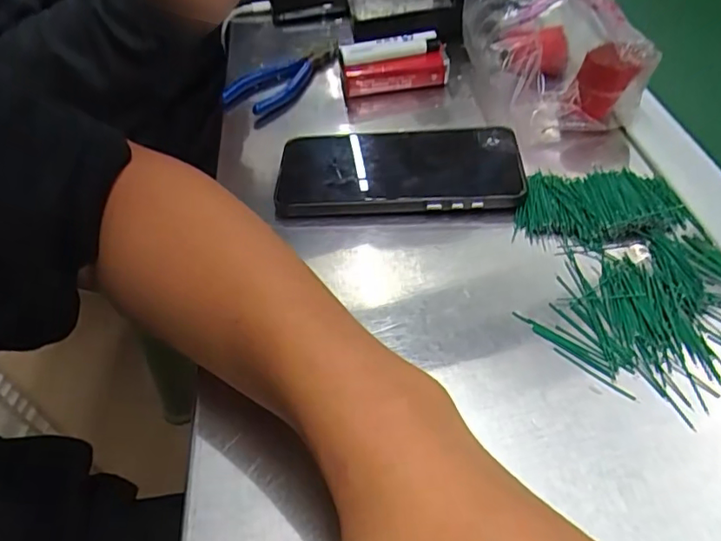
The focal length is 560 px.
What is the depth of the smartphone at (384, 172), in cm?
38.3
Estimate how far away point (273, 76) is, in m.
0.488
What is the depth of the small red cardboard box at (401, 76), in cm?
46.2
